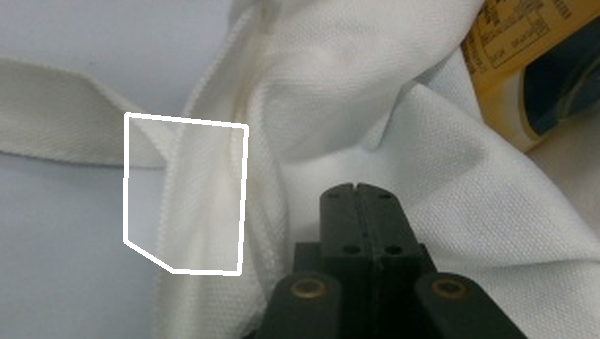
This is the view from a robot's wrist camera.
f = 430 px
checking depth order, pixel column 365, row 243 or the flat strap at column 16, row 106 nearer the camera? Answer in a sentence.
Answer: It looks like pixel column 365, row 243 is nearer.
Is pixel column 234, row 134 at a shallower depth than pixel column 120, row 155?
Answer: Yes
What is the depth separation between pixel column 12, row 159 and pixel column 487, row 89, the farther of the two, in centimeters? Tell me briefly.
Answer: 2.2cm more distance.
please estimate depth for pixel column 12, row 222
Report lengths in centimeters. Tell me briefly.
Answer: Approximately 10.7cm.
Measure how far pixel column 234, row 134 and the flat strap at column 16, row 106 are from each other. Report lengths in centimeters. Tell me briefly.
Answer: 6.3cm
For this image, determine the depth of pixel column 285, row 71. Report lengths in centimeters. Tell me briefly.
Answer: Looks like 9.3cm.
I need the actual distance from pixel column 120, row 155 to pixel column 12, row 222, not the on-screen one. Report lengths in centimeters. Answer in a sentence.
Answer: It's about 3.0cm.
